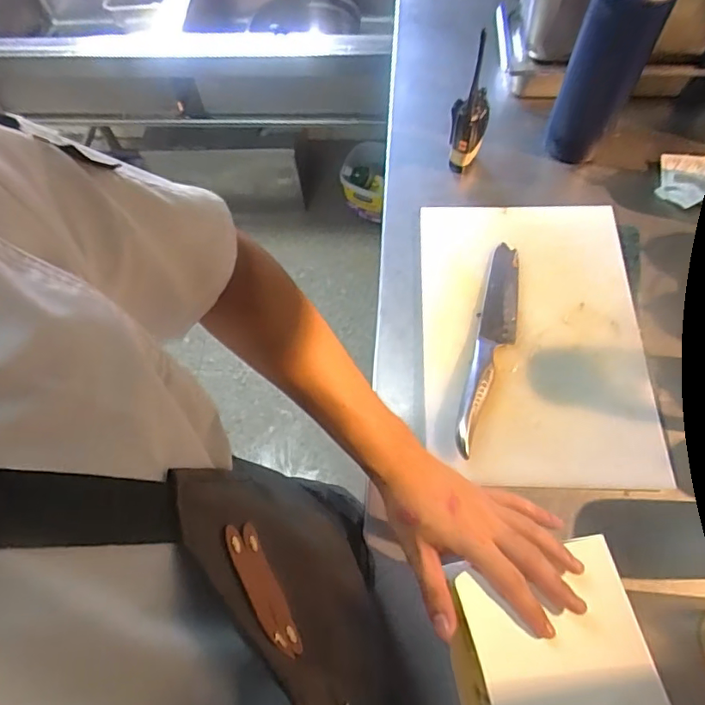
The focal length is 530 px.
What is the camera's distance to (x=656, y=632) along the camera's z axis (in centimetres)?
53.2

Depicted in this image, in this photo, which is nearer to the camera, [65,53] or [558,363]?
[558,363]

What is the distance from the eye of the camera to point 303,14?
1.501 m

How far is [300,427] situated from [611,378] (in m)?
1.077

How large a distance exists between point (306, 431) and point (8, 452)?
1421 millimetres

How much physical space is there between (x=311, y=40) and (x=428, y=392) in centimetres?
97.4

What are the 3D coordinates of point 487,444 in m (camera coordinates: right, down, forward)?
(0.151, 0.102, 0.597)

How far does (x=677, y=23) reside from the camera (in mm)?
785

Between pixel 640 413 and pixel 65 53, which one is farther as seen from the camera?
pixel 65 53

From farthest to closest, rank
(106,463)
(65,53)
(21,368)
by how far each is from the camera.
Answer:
(65,53)
(106,463)
(21,368)

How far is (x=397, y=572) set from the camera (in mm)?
550

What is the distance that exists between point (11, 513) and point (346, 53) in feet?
4.047

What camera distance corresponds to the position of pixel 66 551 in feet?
0.588

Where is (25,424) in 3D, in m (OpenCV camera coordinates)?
(-0.110, 0.024, 0.180)

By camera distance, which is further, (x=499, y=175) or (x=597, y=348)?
(x=499, y=175)

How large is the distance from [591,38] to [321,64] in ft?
2.326

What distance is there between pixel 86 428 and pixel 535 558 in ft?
1.200

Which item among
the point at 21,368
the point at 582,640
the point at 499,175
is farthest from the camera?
the point at 499,175

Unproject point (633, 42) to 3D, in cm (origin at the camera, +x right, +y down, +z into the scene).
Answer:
(33.7, -37.2, 64.0)

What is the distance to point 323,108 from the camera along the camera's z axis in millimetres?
1322

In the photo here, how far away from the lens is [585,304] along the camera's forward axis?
672mm

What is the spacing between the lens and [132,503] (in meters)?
0.209

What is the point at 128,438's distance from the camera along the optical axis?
0.216m
